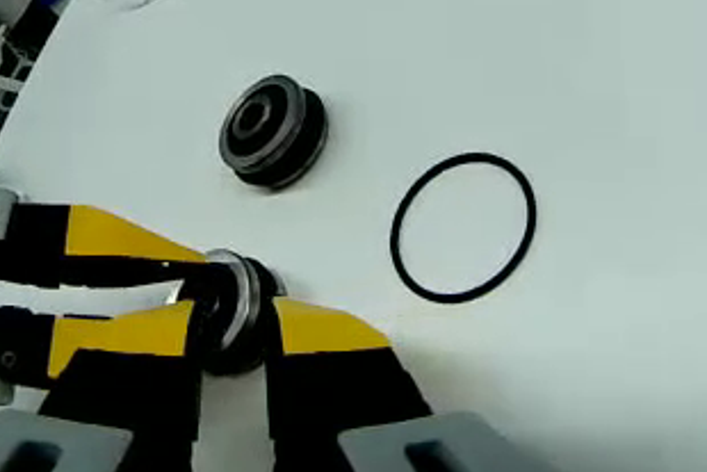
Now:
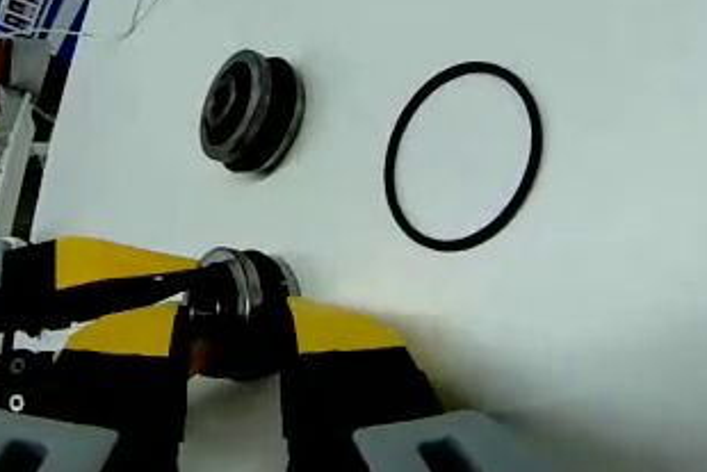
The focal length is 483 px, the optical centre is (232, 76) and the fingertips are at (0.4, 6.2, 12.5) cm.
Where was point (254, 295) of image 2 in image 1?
[254, 302]
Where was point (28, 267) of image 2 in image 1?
[36, 226]
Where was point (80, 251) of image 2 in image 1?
[94, 223]
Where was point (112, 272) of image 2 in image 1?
[123, 249]
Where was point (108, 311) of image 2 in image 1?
[115, 284]
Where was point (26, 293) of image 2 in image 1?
[29, 250]
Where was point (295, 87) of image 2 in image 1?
[322, 124]
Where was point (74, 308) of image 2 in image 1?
[71, 272]
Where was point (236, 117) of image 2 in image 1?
[264, 137]
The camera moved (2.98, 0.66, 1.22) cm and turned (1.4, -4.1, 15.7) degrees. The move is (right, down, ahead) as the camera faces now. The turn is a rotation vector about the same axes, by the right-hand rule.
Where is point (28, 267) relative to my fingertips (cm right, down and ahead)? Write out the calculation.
Match in image 1: (36, 226)
Lens distortion: too large to triangulate
Depth by eye: about 14.2 cm
Right of the camera: about -6.8 cm
Down from the camera: about 6.4 cm
From the fingertips = (right, down, depth) - fingertips = (-6.8, 6.4, 14.2) - (0.4, 6.2, 12.5) = (-7.2, 0.2, 1.7) cm
Between the fingers? no
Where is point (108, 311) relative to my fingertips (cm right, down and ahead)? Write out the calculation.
Match in image 1: (115, 284)
Lens distortion: too large to triangulate
Depth by eye: about 13.8 cm
Right of the camera: about -4.0 cm
Down from the camera: about 7.5 cm
From the fingertips = (right, down, depth) - fingertips = (-4.0, 7.5, 13.8) - (0.4, 6.2, 12.5) = (-4.4, 1.3, 1.3) cm
Between the fingers? maybe
